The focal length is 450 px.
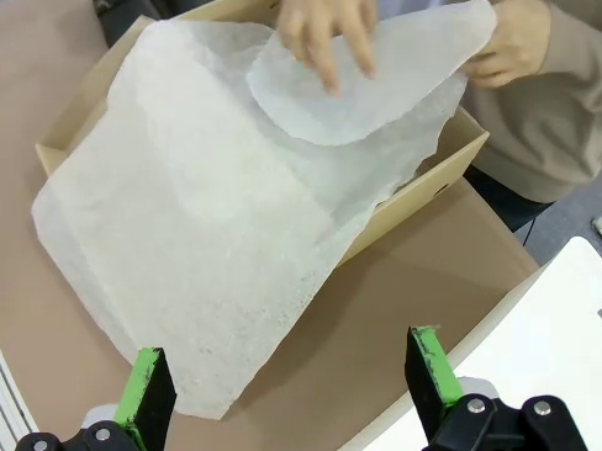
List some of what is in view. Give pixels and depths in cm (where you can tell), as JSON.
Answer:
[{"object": "block", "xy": [570, 354], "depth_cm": 36.3}, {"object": "box", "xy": [449, 155]}]

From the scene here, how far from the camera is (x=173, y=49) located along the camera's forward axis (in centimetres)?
42.9

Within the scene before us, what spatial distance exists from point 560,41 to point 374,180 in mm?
230

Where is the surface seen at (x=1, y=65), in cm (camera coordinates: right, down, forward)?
(-48.8, -26.3, 58.2)

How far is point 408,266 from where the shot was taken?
497 mm

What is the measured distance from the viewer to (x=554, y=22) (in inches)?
13.47

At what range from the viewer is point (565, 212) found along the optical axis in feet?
4.915

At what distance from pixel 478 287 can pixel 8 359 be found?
1.797ft

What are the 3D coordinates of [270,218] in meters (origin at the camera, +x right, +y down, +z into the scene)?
(-0.027, -0.006, 0.399)

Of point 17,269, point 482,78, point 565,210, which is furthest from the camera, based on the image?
point 565,210

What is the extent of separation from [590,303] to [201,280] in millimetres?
385

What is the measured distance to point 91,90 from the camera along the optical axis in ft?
1.572

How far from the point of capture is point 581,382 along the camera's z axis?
1.158 feet

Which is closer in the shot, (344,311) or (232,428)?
(232,428)

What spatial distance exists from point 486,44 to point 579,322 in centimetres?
28.0

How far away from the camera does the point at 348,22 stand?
0.351 meters

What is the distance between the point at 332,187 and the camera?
0.406 m
